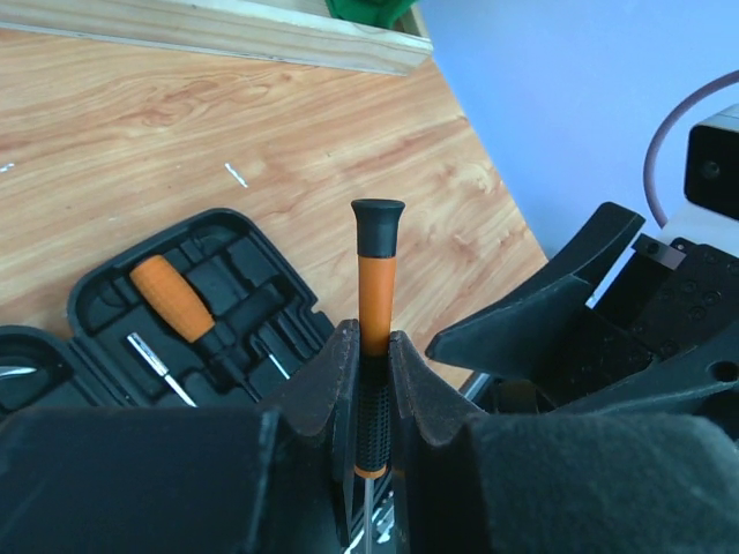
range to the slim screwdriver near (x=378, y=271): 132 millimeters
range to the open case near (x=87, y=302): 281 millimeters
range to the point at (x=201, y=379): 303 millimeters
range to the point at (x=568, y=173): 644 millimeters
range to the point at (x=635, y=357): 200 millimeters
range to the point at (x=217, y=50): 405 millimeters
